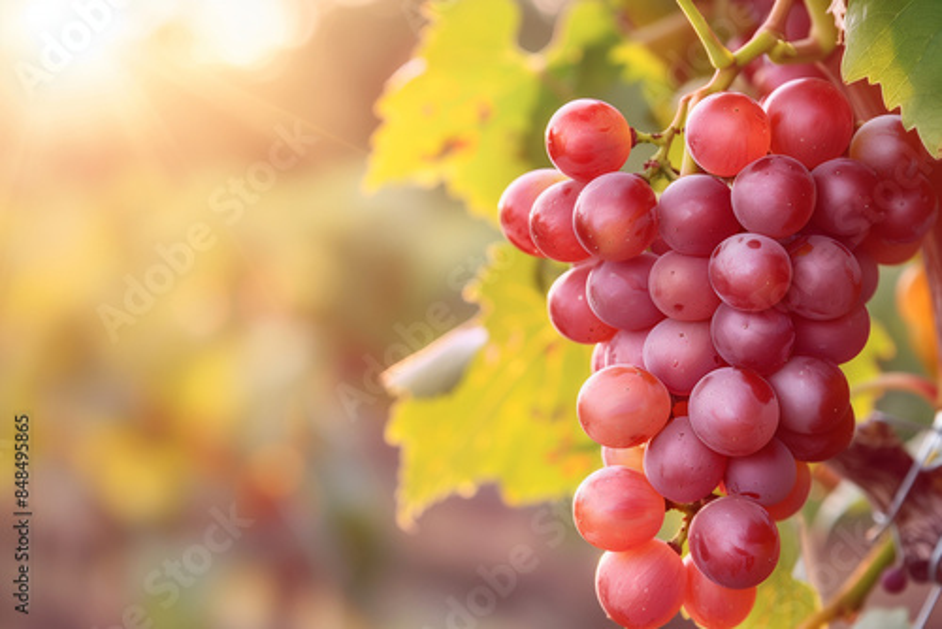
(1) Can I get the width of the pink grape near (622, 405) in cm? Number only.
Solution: 1.9
